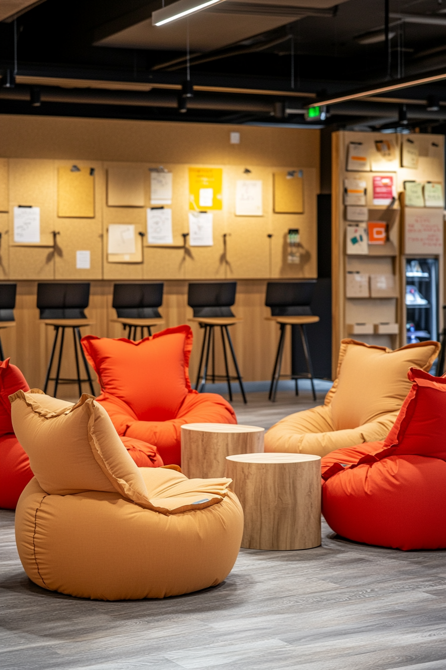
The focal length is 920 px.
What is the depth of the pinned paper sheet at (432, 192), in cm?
1114.8
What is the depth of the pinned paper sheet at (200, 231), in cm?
1046.1
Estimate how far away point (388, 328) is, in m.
10.922
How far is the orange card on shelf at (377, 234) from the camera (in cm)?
1087.5
